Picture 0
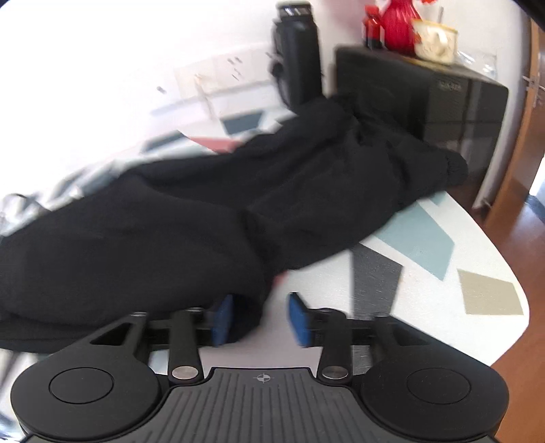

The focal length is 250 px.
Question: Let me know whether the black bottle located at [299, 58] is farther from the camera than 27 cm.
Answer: Yes

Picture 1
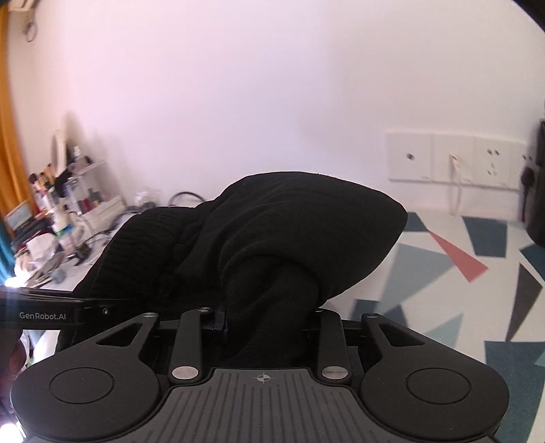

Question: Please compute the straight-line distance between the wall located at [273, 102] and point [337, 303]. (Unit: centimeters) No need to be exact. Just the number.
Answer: 39

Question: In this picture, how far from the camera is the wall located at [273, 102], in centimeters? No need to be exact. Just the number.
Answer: 46

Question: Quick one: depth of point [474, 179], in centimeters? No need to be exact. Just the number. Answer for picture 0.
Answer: 44

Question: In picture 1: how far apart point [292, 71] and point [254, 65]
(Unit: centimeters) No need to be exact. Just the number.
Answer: 8

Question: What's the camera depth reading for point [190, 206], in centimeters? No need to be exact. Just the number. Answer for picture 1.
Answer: 72

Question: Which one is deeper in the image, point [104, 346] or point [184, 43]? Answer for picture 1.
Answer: point [184, 43]

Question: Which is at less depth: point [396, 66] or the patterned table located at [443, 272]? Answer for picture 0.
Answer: patterned table located at [443, 272]

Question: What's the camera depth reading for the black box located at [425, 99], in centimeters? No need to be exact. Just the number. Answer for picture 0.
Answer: 28

